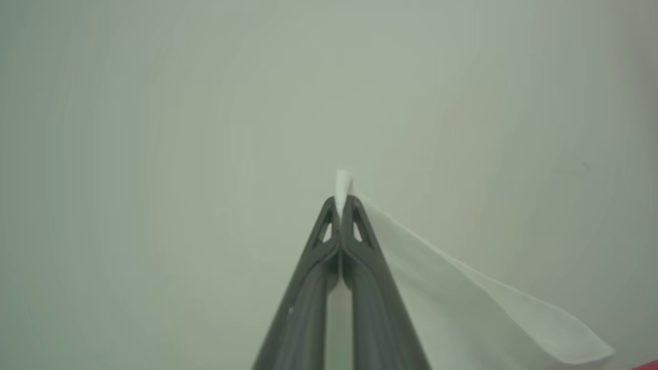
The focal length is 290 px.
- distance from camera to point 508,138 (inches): 15
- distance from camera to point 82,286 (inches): 12
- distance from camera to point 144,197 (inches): 12
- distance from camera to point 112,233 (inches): 12
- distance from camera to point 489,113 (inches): 15
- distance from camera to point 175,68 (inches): 13
